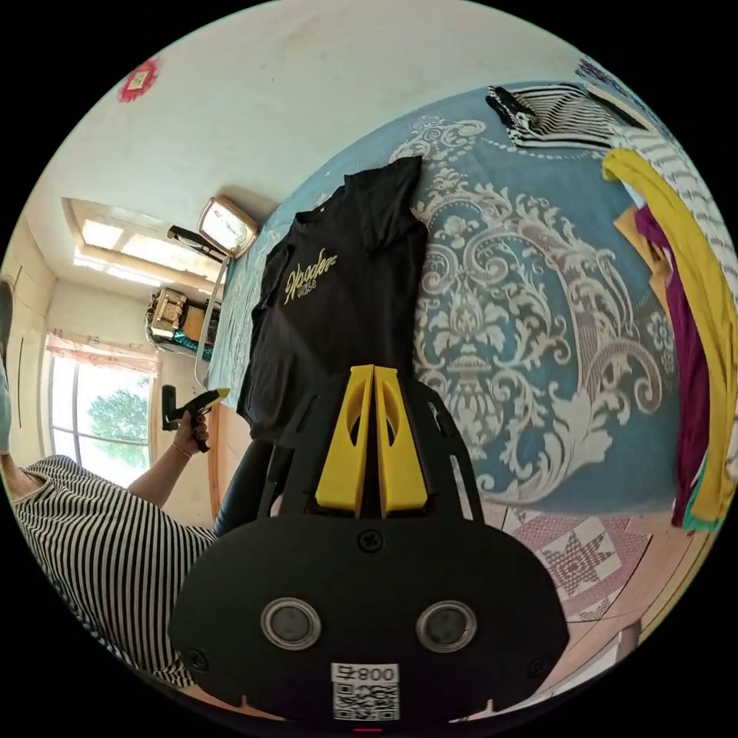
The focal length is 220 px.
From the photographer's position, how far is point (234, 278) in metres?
1.038

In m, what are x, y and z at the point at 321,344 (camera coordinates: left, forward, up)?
(0.086, 0.359, 0.051)

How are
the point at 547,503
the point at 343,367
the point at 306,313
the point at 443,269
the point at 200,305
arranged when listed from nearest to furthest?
the point at 547,503 → the point at 443,269 → the point at 343,367 → the point at 306,313 → the point at 200,305

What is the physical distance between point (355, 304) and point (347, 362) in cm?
9.2

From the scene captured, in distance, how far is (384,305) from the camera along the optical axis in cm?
28.7

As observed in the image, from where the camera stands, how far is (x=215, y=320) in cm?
204.4

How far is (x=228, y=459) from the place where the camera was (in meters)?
2.188

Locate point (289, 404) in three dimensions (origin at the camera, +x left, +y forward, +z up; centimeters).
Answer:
(15.9, 39.4, -5.8)

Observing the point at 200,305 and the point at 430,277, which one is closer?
the point at 430,277

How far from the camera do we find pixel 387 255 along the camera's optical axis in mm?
299

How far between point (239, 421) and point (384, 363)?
7.714ft

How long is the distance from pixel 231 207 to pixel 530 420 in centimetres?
134.9

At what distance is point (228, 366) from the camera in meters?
0.781

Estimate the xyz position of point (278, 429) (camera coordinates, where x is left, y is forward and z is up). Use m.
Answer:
(0.185, 0.395, -0.108)

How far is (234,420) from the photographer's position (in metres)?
2.139

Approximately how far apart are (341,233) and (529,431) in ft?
1.550

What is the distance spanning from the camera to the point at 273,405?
438 millimetres

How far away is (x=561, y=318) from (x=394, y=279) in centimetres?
21.1

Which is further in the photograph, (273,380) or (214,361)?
(214,361)

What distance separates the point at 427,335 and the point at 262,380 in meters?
0.438

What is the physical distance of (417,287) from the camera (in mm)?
262

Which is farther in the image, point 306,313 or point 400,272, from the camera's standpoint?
point 306,313

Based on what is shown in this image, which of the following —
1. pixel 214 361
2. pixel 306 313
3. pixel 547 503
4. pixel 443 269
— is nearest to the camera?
pixel 547 503
